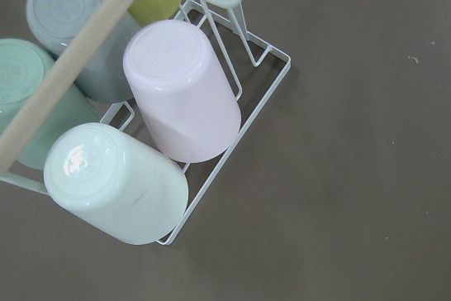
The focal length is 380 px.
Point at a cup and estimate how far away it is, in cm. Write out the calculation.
Position in the image: (184, 97)
Edges: (153, 24), (210, 158)
Apparent span = √((210 − 153)² + (158 − 24)²) = 146 px
True span ≈ 10.1 cm
Distance from the camera = focal length × true span / apparent span = 380 × 10.1 / 146 = 26.3 cm
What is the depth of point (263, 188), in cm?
38.7
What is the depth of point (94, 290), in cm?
38.2
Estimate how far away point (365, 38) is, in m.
0.404
